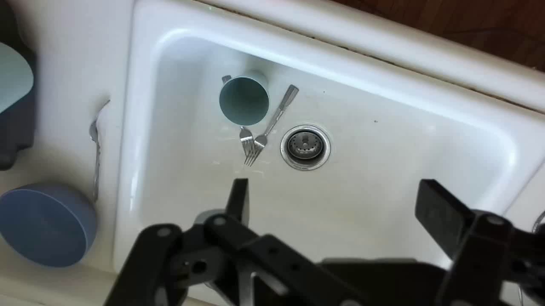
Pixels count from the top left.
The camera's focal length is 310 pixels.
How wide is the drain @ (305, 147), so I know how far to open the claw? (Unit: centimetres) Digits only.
8.6
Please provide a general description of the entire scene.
The photograph looks down on a white basin set into a pale countertop, with a mug and metal forks lying near a round metal drain. A blue bowl and part of a light-coloured rounded item on something dark are visible on the left. Black gripper parts occupy the lower portion of the view.
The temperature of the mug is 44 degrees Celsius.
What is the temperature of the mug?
44 degrees Celsius
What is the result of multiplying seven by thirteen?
Ninety-one
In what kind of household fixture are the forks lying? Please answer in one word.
Sink
